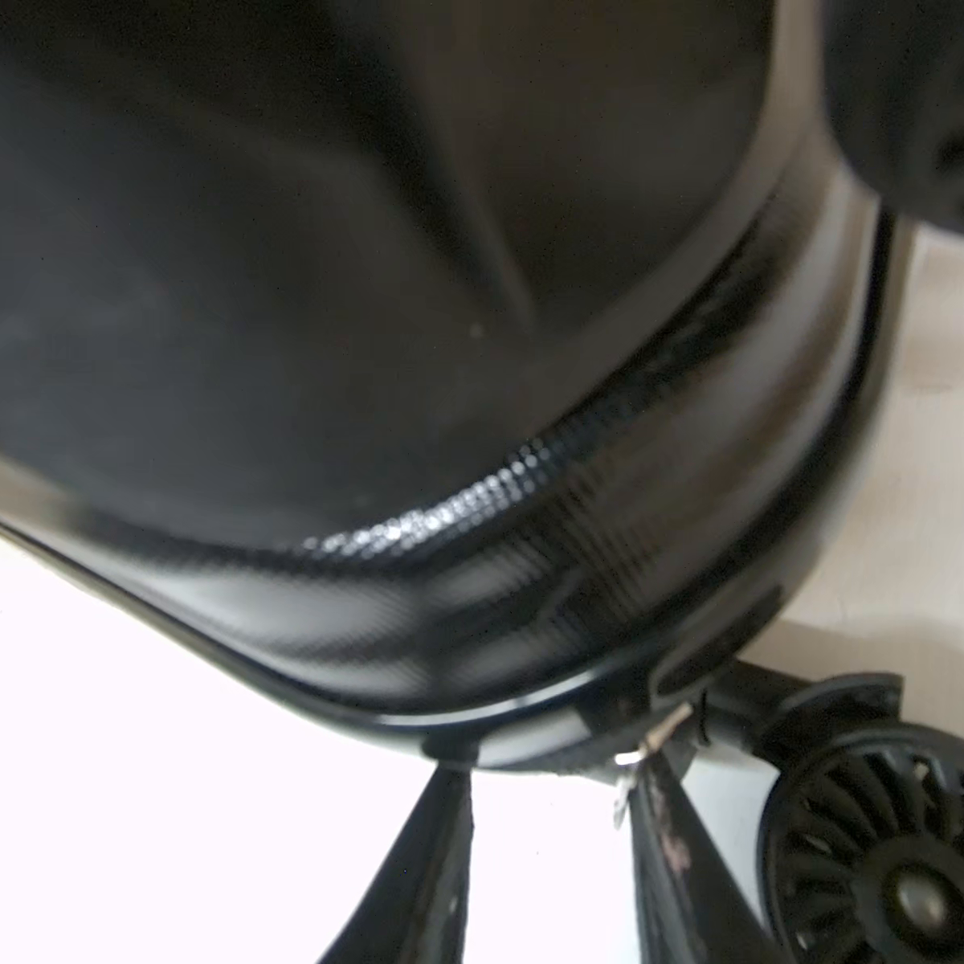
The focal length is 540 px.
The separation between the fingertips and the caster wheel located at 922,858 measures 3 in.
